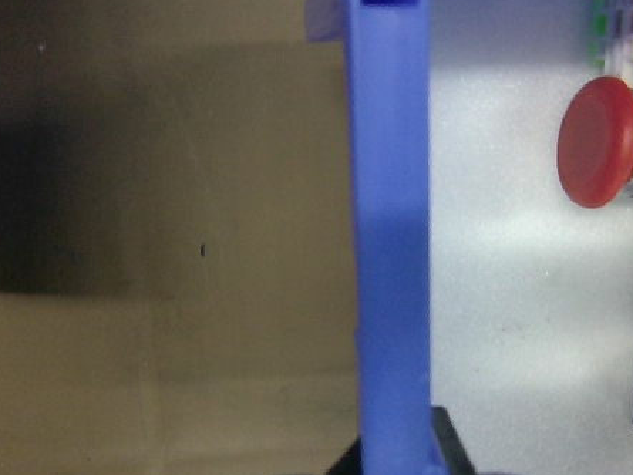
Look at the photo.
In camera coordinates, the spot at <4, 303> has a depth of 32 centimetres.
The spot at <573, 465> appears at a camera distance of 23 centimetres.
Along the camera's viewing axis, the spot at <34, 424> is 34 centimetres out.
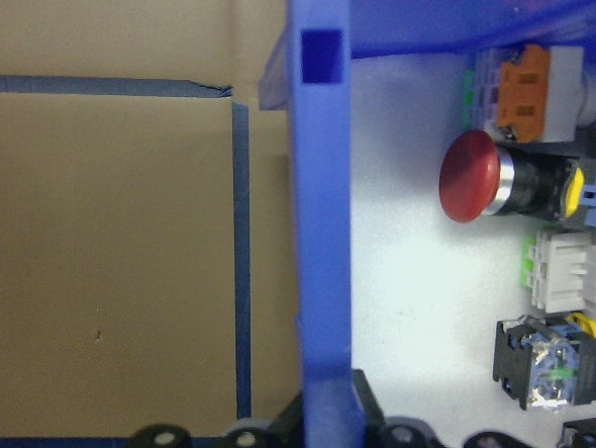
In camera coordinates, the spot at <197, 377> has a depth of 32 centimetres.
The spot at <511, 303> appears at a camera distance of 23 centimetres.
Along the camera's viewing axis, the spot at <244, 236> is 30 centimetres out.
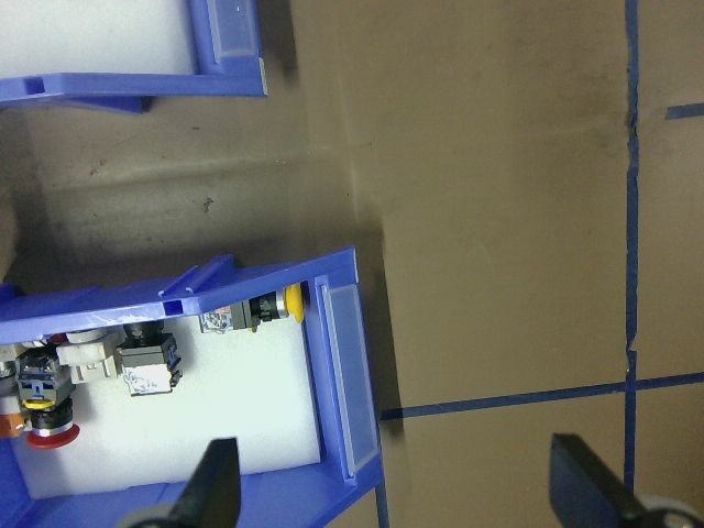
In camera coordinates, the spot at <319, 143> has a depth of 41 centimetres.
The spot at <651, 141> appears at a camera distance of 42 centimetres.
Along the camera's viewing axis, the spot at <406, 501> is 48 centimetres out.
